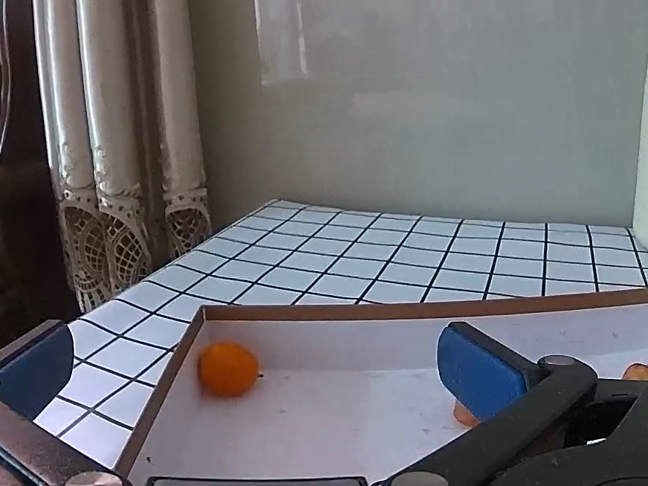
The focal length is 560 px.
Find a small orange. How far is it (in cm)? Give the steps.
Location: (228, 369)
Opposite edges: (226, 339), (230, 399)
Span in the image = sqrt((230 - 226)^2 + (399 - 339)^2) = 60 px
Physical span: about 3.5 cm
Depth = focal length * physical span / span in the image = 560 * 3.5 / 60 = 32.7 cm
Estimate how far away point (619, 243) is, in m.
0.463
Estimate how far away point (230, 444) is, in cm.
26.6
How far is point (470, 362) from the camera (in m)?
0.118
